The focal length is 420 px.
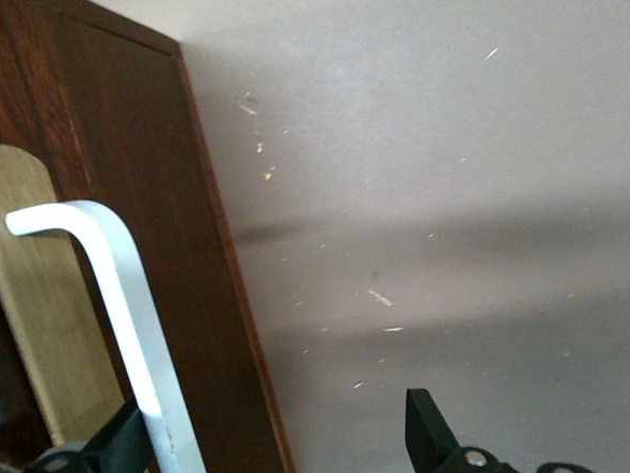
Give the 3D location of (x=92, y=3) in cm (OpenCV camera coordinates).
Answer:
(-10.2, -10.7, 19.1)

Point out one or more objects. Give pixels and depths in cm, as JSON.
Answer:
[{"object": "handle", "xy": [125, 295], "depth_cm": 12.6}]

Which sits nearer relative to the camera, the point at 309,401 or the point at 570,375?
the point at 570,375

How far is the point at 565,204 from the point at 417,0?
136 millimetres

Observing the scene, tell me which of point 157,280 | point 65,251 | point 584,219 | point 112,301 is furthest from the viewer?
point 584,219

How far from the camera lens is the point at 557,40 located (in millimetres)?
214

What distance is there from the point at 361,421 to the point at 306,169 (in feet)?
0.575

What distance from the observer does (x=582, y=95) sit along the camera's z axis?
0.216 m

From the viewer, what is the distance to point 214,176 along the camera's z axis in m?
0.273

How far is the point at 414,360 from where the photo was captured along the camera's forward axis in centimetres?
26.7

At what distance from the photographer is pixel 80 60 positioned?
0.575 ft

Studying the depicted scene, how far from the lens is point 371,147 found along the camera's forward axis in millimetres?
246

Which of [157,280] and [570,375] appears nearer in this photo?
[157,280]

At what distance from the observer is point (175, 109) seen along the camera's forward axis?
0.243m

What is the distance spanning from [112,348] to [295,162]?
0.150m

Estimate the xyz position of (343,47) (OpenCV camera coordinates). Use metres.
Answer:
(0.016, -0.107, 0.239)

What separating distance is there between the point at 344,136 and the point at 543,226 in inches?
4.86

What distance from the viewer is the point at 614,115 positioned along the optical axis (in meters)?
0.214
